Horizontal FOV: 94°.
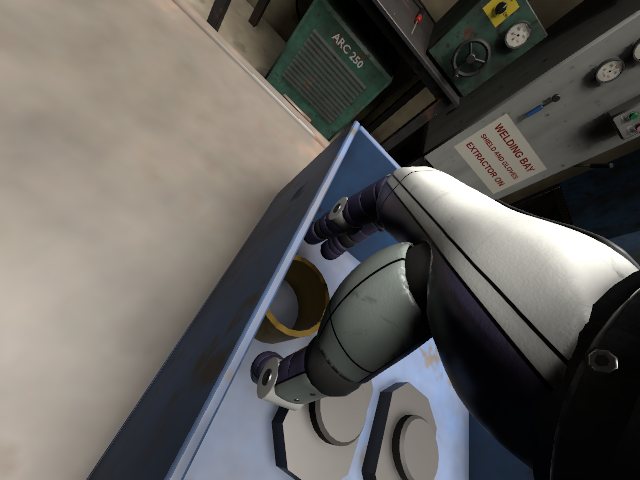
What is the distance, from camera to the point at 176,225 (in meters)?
0.178

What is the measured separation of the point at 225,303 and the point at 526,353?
0.109 metres

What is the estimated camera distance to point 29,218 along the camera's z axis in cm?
13.7

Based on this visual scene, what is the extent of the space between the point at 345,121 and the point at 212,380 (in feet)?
5.777

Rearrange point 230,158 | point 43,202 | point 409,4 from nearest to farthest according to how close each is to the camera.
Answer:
point 43,202
point 230,158
point 409,4

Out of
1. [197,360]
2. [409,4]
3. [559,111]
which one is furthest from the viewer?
[409,4]

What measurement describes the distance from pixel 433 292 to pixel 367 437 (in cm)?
17.6

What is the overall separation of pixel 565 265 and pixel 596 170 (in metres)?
2.543

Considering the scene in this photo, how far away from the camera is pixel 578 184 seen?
192.7 centimetres

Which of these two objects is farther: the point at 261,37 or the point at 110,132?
the point at 261,37

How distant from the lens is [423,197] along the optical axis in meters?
0.096

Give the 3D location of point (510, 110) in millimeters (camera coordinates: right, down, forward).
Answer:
(923, -627, 1453)

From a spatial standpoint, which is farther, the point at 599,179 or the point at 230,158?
the point at 599,179

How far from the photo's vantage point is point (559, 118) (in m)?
1.413

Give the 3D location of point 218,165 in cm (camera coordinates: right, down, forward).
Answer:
(-7.2, -5.3, 21.3)

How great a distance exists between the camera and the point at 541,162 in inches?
62.07

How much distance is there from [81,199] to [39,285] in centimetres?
4.6

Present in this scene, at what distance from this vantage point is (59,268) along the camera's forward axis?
13.7 centimetres

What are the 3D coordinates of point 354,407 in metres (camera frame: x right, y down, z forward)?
(0.020, 0.099, 0.177)

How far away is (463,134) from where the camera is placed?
1.602 meters

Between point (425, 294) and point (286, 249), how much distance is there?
51 millimetres

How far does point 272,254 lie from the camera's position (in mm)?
120

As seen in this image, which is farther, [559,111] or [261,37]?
[261,37]
